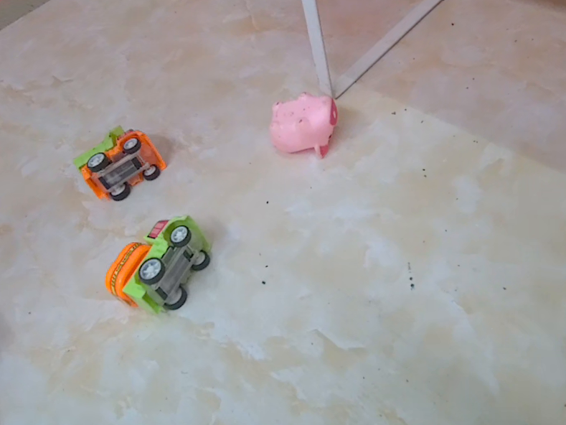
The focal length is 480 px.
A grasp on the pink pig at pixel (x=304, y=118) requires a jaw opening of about 3.9 centimeters.
